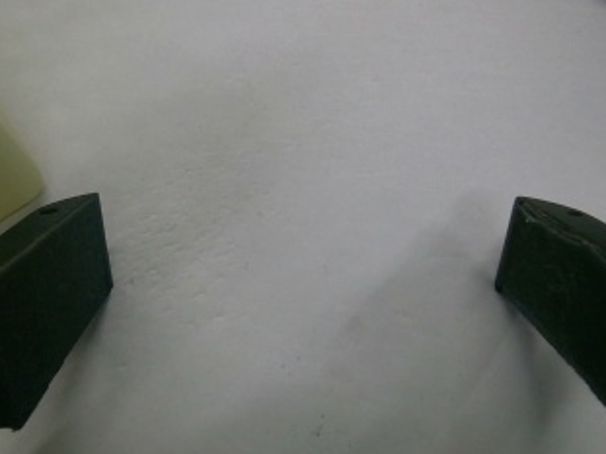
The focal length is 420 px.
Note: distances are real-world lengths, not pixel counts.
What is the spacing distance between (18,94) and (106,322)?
73mm

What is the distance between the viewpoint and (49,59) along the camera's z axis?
0.395 ft

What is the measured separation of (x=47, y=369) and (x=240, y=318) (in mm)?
40

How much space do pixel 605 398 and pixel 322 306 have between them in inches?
2.05

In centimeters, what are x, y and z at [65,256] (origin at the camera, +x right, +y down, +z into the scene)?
(-4.2, 0.5, 7.2)

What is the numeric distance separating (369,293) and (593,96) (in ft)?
0.31

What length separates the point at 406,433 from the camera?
8.8cm

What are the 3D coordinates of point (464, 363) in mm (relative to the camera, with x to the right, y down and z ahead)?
(35, 30, 95)

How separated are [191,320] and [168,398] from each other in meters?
0.02

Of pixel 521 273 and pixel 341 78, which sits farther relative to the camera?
pixel 341 78

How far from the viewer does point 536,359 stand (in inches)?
3.81

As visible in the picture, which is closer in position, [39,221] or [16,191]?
[39,221]

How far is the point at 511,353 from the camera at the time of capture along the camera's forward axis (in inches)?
3.81

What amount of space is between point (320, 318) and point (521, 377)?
4.5 centimetres

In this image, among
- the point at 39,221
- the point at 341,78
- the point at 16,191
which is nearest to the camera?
the point at 39,221

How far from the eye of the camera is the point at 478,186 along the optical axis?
0.374 feet

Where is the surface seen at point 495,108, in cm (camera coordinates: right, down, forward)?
(5.6, -3.4, 12.5)

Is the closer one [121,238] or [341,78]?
[121,238]

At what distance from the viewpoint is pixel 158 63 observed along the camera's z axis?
12.3 cm

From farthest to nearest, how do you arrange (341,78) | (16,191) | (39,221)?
(341,78)
(16,191)
(39,221)

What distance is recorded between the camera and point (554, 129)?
124mm

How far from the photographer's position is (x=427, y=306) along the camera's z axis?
0.10m

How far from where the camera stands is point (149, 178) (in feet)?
0.35
